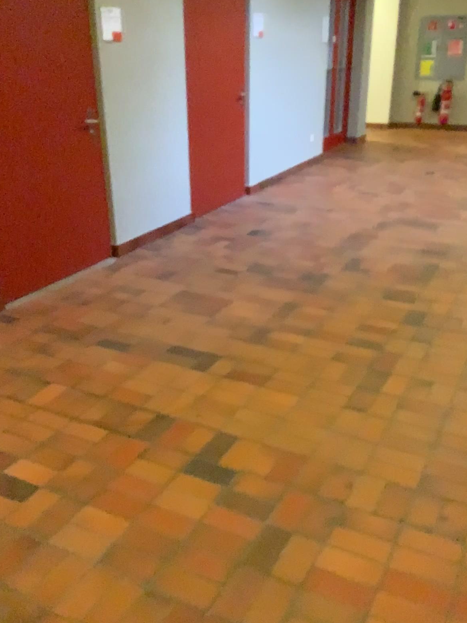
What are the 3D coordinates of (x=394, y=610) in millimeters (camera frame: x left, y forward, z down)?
(-463, 1789, 859)

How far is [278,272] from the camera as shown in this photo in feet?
14.6

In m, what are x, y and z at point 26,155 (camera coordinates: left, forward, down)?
(1.28, 3.87, -0.96)

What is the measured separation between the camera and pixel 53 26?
3.90m

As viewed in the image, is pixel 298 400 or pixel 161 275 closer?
pixel 298 400

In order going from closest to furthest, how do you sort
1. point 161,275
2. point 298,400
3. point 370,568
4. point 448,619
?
point 448,619 < point 370,568 < point 298,400 < point 161,275

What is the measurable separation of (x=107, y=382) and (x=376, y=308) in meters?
1.73

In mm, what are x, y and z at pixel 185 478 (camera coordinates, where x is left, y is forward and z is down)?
(183, 2354, 633)

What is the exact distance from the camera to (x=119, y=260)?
4.77 metres

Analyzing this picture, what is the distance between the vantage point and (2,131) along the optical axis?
366 cm

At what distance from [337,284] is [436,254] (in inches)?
40.3

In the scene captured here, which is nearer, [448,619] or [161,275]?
[448,619]

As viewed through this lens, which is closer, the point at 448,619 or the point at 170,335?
the point at 448,619

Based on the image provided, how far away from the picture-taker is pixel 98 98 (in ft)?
14.6

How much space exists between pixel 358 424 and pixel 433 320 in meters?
1.25

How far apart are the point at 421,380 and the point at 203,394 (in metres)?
1.06

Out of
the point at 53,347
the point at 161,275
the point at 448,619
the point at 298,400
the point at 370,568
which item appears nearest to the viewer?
the point at 448,619

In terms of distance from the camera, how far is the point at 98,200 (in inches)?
181

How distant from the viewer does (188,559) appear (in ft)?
6.47

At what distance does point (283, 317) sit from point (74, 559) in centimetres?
207

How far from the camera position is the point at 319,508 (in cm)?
219

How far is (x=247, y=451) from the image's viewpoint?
8.24 feet

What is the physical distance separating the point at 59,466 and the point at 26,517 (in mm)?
289
